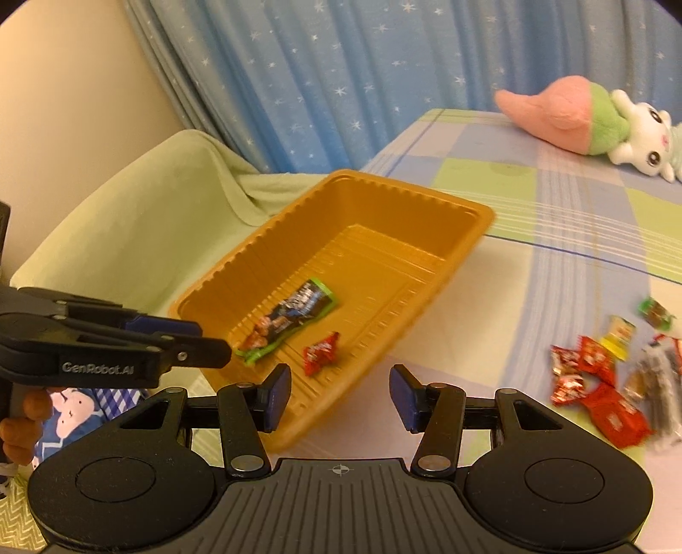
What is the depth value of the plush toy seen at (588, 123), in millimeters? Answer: Roughly 304 mm.
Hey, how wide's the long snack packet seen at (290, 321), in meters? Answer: Roughly 0.032 m.
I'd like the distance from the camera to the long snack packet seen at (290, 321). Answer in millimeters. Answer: Roughly 306 mm.
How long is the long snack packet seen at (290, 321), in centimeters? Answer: Roughly 10.8 cm.
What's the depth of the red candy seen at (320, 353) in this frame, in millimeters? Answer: Roughly 271 mm.
